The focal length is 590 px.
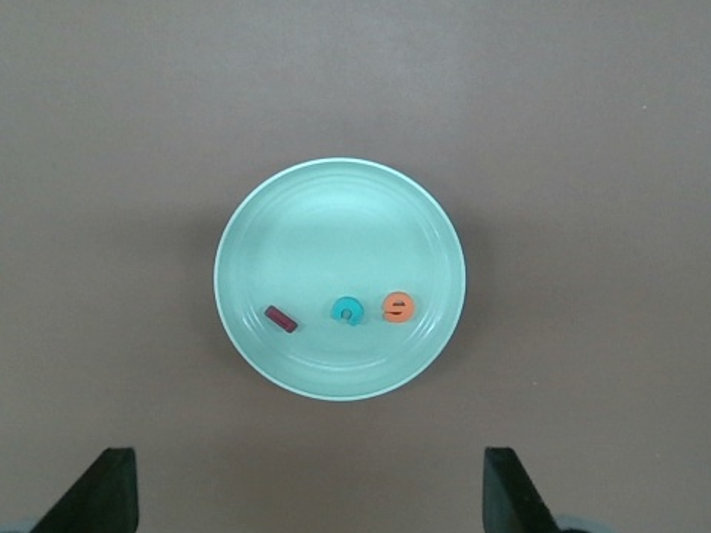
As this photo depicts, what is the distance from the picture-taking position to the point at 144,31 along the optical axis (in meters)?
0.439

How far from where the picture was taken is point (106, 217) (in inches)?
18.59

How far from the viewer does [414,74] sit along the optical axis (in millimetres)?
450

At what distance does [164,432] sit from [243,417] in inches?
2.80

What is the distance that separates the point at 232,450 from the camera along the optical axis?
523 mm

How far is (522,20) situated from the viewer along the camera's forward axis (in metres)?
0.442

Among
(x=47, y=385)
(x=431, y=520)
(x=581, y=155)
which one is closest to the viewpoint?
(x=581, y=155)

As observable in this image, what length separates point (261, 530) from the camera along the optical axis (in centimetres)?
54.2

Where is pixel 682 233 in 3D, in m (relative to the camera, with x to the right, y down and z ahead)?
(0.270, -0.027, 0.484)

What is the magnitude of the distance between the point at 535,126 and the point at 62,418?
1.542 ft

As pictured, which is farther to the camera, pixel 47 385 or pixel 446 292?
pixel 47 385

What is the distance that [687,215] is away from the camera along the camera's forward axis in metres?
0.480

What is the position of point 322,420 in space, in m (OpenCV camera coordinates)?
(-0.029, 0.133, 0.518)

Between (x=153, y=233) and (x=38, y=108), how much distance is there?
13.2cm

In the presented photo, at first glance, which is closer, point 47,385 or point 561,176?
point 561,176

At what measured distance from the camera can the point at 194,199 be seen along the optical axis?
0.470 meters

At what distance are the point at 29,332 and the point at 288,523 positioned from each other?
282mm

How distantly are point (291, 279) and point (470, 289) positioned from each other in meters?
0.149

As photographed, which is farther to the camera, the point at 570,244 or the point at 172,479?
the point at 172,479

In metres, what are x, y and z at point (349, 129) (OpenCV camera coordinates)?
(-0.005, -0.108, 0.460)

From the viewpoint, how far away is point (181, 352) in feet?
1.643

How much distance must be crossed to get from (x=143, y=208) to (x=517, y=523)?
1.372 feet

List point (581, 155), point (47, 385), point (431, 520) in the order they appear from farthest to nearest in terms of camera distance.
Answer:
point (431, 520), point (47, 385), point (581, 155)
